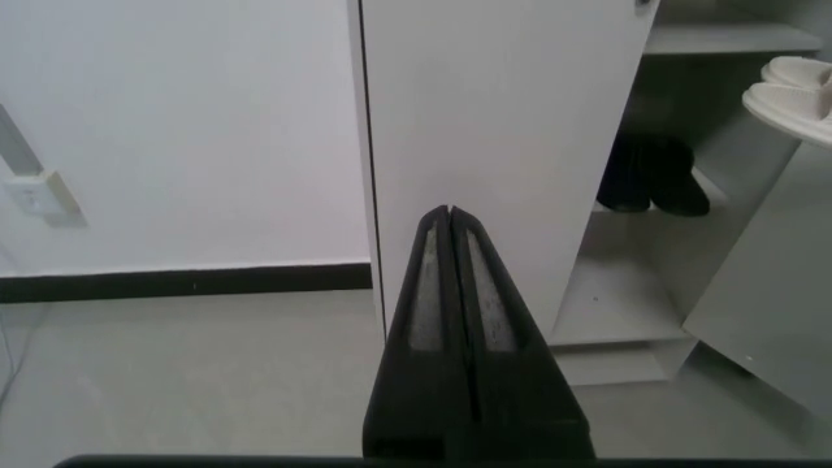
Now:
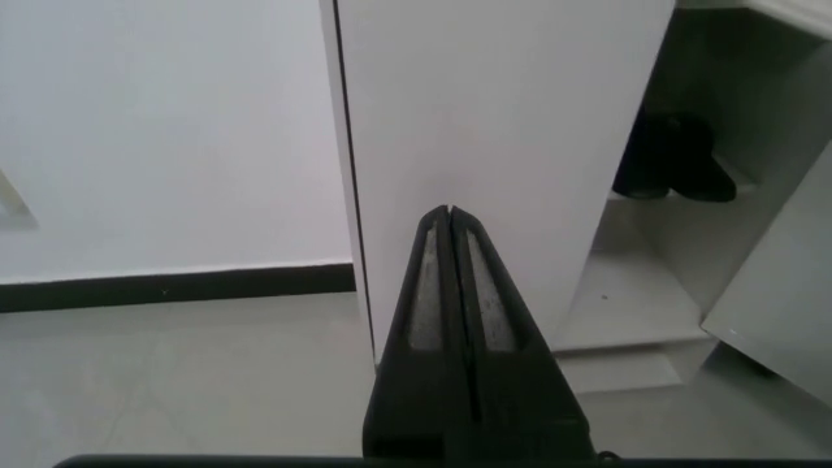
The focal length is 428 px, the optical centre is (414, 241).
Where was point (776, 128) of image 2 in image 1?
[745, 151]
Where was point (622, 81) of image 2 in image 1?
[601, 114]
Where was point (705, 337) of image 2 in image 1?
[686, 337]
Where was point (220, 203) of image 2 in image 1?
[250, 206]
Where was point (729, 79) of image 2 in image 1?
[708, 106]
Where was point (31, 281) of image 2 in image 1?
[77, 273]
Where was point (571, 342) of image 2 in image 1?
[564, 338]
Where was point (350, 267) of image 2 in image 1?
[365, 265]
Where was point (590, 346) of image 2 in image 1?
[581, 342]
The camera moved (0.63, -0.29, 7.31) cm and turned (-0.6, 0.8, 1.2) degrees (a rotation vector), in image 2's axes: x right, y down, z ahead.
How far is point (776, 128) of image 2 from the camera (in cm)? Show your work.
Match in image 1: (745, 151)
Lens distortion: small
Corrected for the turn = (745, 151) rotated by (0.6, -0.8, -1.2) degrees = (734, 140)
Parallax in x = 734 - 776 = -42 px
Pixels from centre = 734 - 414 = 320 px
Depth = (focal length · move right - pixels from centre · move ahead) / parallax = (428 · 0.63 - 320 · 7.31) / (-42) = (269.64 - 2339.2) / (-42) = -2069.56 / (-42) = 49.3 cm
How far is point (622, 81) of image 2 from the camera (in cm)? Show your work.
Match in image 1: (601, 114)
Lens distortion: small
Corrected for the turn = (601, 114) rotated by (0.6, -0.8, -1.2) degrees = (592, 106)
Parallax in x = 592 - 622 = -30 px
Pixels from centre = 592 - 414 = 178 px
Depth = (focal length · move right - pixels from centre · move ahead) / parallax = (428 · 0.63 - 178 · 7.31) / (-30) = (269.64 - 1301.18) / (-30) = -1031.54 / (-30) = 34.4 cm
